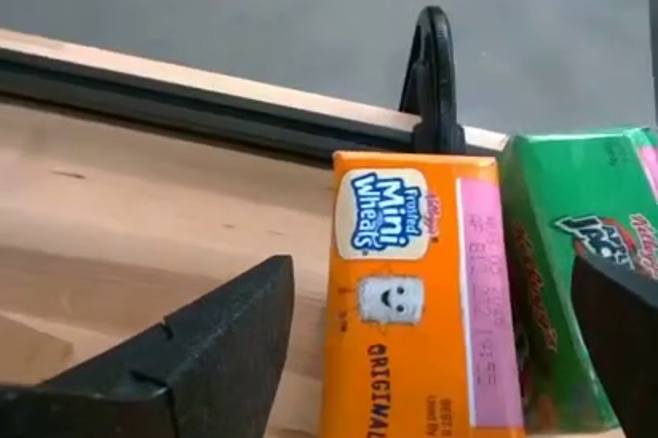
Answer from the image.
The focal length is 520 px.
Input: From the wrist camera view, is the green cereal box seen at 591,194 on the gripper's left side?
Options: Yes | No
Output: No
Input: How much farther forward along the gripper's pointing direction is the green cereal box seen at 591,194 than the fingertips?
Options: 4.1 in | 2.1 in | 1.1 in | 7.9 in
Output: 1.1 in
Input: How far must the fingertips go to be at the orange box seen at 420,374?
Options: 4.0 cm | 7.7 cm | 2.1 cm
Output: 2.1 cm
